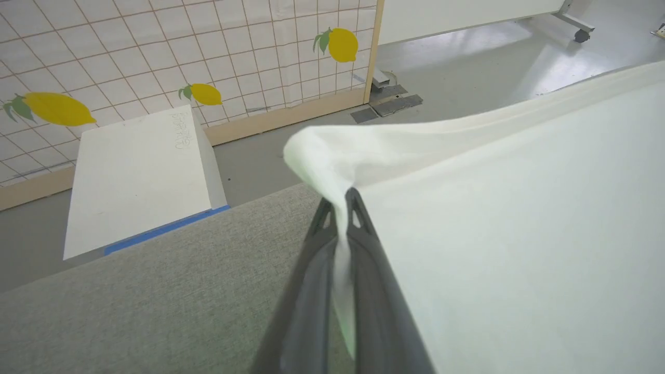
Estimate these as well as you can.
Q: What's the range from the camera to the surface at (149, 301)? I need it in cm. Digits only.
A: 13.1
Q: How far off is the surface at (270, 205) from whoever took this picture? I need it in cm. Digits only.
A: 17.4
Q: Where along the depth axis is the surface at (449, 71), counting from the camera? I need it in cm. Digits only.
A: 92.7
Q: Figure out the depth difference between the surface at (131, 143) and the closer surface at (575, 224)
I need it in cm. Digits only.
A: 32.6
